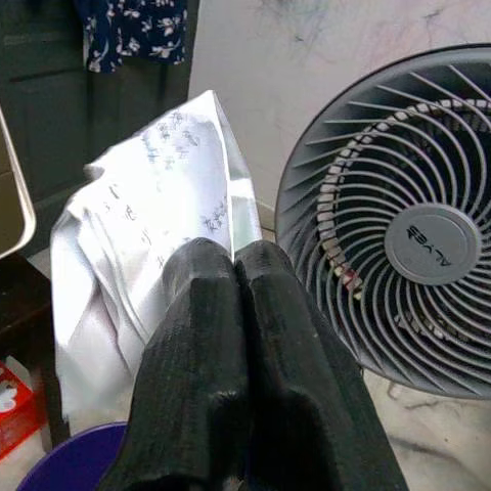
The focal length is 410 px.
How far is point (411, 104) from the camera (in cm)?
29.0
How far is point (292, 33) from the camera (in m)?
1.173
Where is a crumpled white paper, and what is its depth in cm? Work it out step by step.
Position in the image: (145, 235)
Edges: (55, 352), (230, 131)
Size in pixels = √((230 − 55)² + (352 − 131)²) = 282 px
Physical size ≈ 8.3 cm
Distance from the camera = focal length × physical size / size in pixels = 410 × 8.3 / 282 = 12.1 cm
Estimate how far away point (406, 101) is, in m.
0.291
